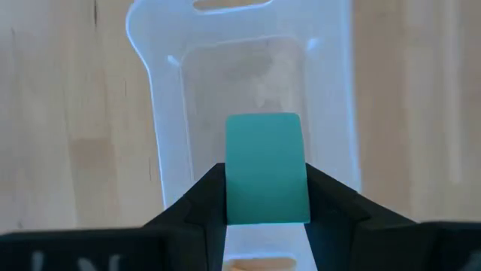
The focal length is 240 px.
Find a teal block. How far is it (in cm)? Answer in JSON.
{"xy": [266, 174], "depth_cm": 8.6}
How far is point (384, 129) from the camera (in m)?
0.218
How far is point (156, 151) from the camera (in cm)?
23.9
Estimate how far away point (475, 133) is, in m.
0.210
